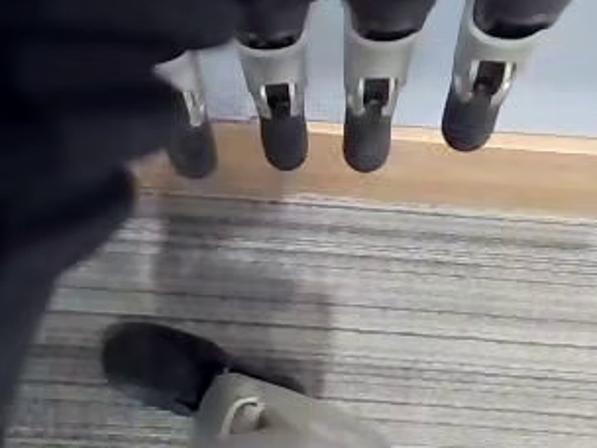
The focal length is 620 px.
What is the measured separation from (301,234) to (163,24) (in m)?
0.525

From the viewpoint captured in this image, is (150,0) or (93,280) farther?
(93,280)

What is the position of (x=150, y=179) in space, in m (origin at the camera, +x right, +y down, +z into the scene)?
(-0.134, -0.040, 0.554)

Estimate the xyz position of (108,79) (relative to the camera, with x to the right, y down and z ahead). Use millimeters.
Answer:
(-19, -15, 62)

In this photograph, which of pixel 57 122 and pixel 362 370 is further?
pixel 362 370

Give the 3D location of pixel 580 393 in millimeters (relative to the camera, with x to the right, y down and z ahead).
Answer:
(261, 157, 593)

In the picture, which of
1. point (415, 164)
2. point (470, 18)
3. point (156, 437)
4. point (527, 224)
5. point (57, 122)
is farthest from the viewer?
point (527, 224)

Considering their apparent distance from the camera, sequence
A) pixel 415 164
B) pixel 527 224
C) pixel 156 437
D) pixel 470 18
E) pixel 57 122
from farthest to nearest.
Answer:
1. pixel 527 224
2. pixel 156 437
3. pixel 415 164
4. pixel 470 18
5. pixel 57 122

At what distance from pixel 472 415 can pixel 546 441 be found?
0.235ft

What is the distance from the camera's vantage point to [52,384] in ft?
1.810

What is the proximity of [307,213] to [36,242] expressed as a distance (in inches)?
20.91

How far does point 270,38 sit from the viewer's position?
16.9 cm

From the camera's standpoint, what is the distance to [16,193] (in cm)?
5.7

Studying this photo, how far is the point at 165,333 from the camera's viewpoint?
0.553m

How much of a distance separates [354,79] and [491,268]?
44.7 cm

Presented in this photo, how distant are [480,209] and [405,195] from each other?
86 millimetres

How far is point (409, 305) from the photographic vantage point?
0.590m

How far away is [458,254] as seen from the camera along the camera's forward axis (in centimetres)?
60.2

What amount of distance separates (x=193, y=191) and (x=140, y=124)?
513 mm

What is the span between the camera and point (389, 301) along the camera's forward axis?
1.931 feet

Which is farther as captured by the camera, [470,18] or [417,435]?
[417,435]

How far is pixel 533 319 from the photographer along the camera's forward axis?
0.600 meters

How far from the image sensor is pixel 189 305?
56.9cm
